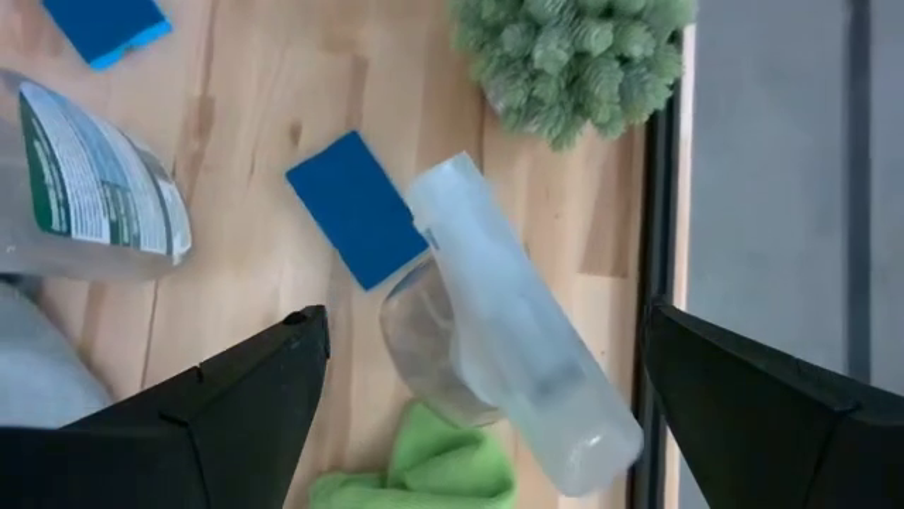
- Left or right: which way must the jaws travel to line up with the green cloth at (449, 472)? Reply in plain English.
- To line up with the green cloth at (449, 472), the gripper must shift left.
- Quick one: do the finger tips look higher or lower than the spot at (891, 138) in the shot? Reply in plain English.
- The finger tips are lower in the shot.
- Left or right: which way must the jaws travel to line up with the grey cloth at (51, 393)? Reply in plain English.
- To line up with the grey cloth at (51, 393), the gripper must shift left.
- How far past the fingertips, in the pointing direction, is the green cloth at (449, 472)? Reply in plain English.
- The along-axis distance from the fingertips to the green cloth at (449, 472) works out to 13.2 cm.
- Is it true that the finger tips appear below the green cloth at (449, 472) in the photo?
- No.
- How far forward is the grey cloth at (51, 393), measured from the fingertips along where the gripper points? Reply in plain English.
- Looking down the gripper's axis, the fingertips are behind the grey cloth at (51, 393) by 15.0 cm.
